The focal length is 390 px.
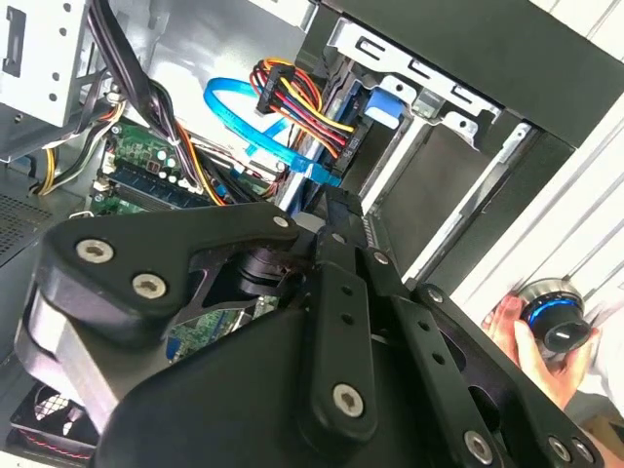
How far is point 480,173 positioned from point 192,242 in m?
0.176

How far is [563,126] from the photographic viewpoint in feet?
0.550

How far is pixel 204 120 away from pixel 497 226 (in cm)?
25.8

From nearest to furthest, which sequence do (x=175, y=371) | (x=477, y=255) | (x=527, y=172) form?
(x=175, y=371) → (x=527, y=172) → (x=477, y=255)

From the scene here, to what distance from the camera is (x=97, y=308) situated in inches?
2.51

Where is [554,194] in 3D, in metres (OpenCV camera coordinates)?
(0.236, -0.037, 0.371)

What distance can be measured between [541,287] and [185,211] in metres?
0.430

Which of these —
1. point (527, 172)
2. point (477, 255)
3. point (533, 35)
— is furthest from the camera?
point (477, 255)

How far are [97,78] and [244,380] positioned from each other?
250mm

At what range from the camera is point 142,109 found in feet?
0.814

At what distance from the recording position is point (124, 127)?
12.94 inches

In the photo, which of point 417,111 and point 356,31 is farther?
point 417,111

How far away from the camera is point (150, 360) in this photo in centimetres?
6.8

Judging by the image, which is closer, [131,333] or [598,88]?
[131,333]

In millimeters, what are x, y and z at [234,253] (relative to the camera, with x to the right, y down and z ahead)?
(-21, 6, 106)

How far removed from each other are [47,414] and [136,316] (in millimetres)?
363

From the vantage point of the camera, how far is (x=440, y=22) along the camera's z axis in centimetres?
15.1

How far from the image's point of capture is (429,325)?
0.310ft

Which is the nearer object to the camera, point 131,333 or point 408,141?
point 131,333

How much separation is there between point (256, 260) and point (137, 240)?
37 millimetres

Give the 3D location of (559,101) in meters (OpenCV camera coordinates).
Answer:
(0.106, -0.056, 0.163)

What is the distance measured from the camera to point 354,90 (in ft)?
0.629

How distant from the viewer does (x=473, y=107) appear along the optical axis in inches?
6.67
